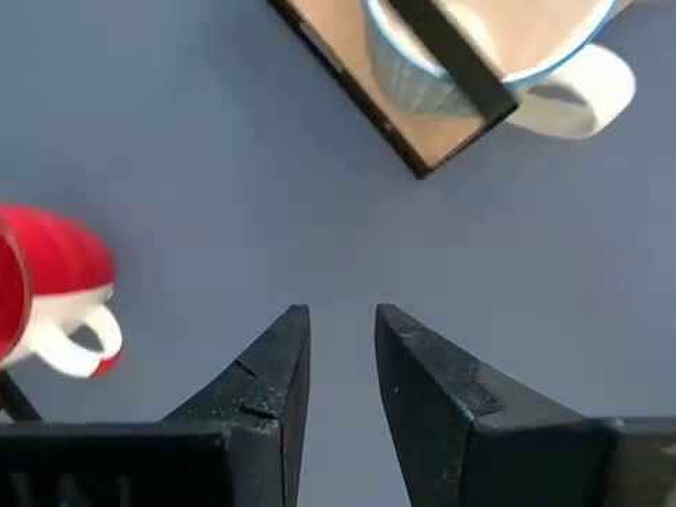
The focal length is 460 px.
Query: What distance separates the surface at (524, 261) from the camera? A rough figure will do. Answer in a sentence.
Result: It's 30 cm away.
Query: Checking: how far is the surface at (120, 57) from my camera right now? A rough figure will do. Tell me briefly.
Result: 32 cm.
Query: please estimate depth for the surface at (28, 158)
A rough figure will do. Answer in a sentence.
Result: I'd estimate 33 cm.
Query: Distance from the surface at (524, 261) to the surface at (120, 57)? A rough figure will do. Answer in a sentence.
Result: I get 31 cm.
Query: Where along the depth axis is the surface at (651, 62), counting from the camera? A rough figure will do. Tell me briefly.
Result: Depth: 29 cm.
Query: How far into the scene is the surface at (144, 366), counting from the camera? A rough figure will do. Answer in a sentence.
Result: It's about 33 cm away.
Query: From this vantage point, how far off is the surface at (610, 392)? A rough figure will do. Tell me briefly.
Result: Estimated at 30 cm.
